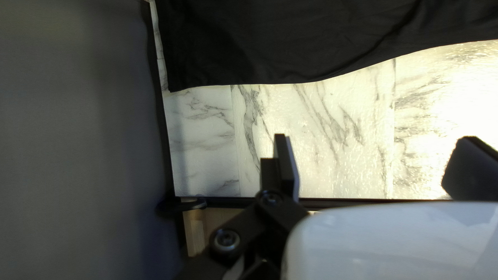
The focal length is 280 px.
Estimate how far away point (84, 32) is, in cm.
44.9
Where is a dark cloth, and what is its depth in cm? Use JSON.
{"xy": [241, 42], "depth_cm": 54.4}
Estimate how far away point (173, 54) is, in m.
0.581
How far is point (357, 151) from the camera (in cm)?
54.0
